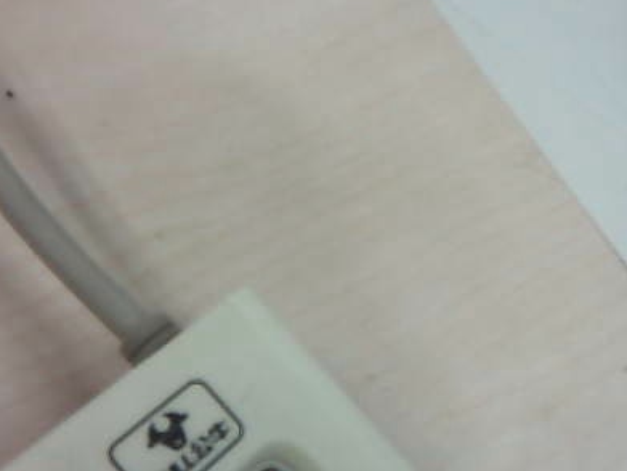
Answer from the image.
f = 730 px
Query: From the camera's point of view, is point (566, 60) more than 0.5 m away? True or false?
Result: false
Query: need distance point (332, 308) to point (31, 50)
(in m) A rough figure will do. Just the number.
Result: 0.09
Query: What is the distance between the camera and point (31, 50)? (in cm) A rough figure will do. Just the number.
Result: 18
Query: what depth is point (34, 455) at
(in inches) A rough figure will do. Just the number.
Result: 4
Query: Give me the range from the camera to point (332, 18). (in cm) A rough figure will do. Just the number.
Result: 20
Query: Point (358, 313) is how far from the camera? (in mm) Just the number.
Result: 168
